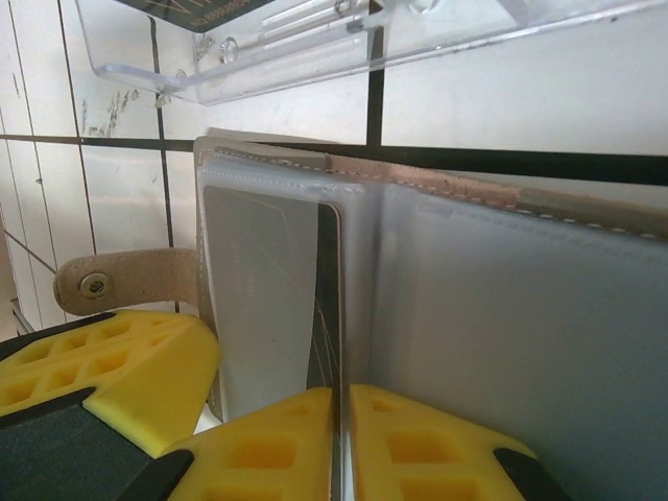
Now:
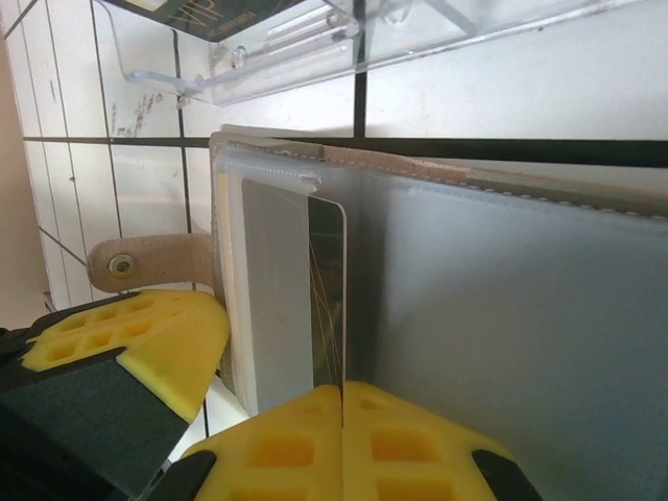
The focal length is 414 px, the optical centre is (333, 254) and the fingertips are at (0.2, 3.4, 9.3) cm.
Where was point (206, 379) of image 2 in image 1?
[193, 418]
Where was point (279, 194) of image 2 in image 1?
[275, 208]
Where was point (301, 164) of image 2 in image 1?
[303, 176]
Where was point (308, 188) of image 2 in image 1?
[311, 203]
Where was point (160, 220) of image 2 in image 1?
[137, 228]
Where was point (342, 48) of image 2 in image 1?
[356, 41]
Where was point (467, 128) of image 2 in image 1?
[510, 138]
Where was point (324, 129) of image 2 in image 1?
[330, 134]
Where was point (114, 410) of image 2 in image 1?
[81, 463]
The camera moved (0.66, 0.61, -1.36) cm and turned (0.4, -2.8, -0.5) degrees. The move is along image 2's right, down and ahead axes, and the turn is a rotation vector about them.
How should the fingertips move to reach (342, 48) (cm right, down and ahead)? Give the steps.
Same point in image 1: (356, 41)
Lens distortion: small
Without the rotation = (356, 41) rotated by (-0.4, 2.8, 0.5) degrees = (378, 44)
Disparity in x = 378 - 342 = 36 px
Pixels from centre = 378 - 333 = 45 px
Depth = (focal length * move right - pixels from centre * move ahead) / disparity = (414 * 0.66 - 45 * (-1.36)) / 36 = (273.24 - (-61.2)) / 36 = 334.44 / 36 = 9.3 cm
Right of the camera = (x - centre x) * depth / focal length = (342 - 333) * 9.3 / 414 = 0.2 cm
Down from the camera = (y - centre y) * depth / focal length = (48 - 254) * 9.3 / 414 = -4.6 cm
Offset = (right, down, depth) - fingertips = (0.2, -4.6, 9.3) - (0.2, 3.4, 9.3) = (0.0, -8.0, 0.0) cm
Is that point where the fingertips would close? no
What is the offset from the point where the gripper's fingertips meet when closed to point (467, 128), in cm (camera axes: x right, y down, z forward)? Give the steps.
Same point in image 1: (510, 138)
Lens distortion: small
Without the rotation = (510, 138) rotated by (-0.4, 2.8, 0.5) degrees = (535, 140)
Disparity in x = 535 - 467 = 68 px
Pixels from centre = 535 - 333 = 202 px
Depth = (focal length * move right - pixels from centre * move ahead) / disparity = (414 * 0.66 - 202 * (-1.36)) / 68 = (273.24 - (-274.72)) / 68 = 547.96 / 68 = 8.1 cm
Right of the camera = (x - centre x) * depth / focal length = (467 - 333) * 8.1 / 414 = 2.6 cm
Down from the camera = (y - centre y) * depth / focal length = (128 - 254) * 8.1 / 414 = -2.5 cm
Offset = (right, down, depth) - fingertips = (2.6, -2.5, 8.1) - (0.2, 3.4, 9.3) = (2.4, -5.9, -1.2) cm
Is that point where the fingertips would close? no
